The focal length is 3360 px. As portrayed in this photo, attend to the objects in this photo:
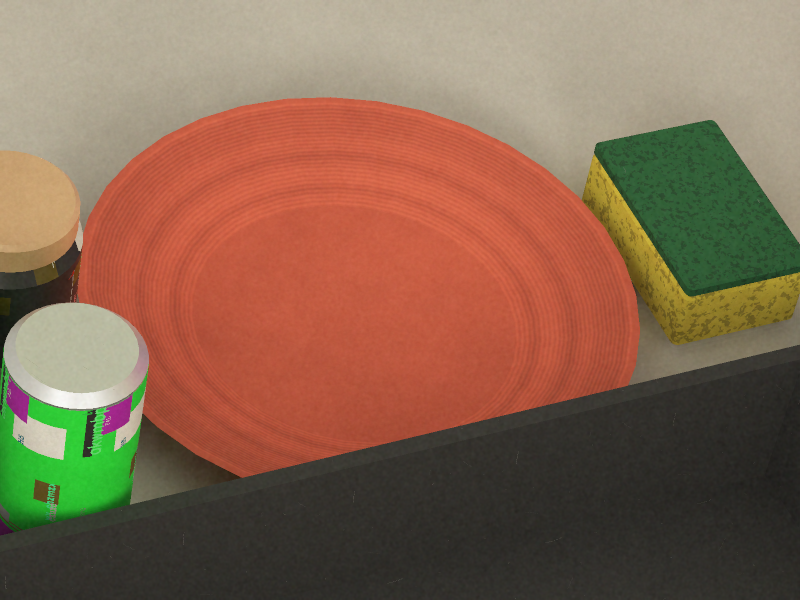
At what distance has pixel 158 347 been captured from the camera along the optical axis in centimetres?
139.7

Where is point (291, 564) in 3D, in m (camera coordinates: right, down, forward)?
(-0.042, 0.103, 1.310)

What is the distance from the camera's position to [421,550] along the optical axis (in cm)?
134.1

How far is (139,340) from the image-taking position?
1.231 meters

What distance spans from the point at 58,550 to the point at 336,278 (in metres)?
0.253

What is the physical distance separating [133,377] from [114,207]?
0.759 ft

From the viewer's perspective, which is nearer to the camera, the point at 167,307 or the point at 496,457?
the point at 496,457

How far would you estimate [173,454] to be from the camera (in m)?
1.372

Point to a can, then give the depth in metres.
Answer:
(69, 414), 1.209 metres

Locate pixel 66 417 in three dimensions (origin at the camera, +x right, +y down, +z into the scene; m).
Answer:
(-0.120, 0.042, 1.210)

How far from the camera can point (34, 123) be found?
4.907 feet

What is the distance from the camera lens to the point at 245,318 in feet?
4.677

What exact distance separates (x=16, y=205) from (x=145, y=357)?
117 millimetres

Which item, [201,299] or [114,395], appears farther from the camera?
[201,299]

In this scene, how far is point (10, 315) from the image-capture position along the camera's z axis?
4.325 ft

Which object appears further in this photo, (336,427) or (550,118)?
(550,118)

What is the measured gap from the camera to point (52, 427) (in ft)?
3.985

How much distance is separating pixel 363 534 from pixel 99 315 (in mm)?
153
